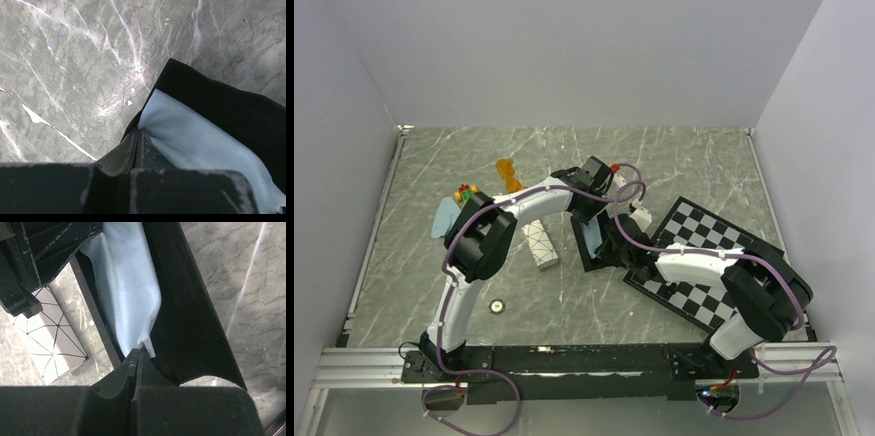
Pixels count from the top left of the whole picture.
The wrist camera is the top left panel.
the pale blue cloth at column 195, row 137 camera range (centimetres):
15.0
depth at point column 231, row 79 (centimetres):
13.3
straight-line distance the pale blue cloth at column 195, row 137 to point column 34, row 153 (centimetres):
15.8
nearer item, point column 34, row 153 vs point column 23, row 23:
point column 23, row 23
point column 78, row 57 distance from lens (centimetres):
14.7
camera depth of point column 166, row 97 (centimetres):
14.6
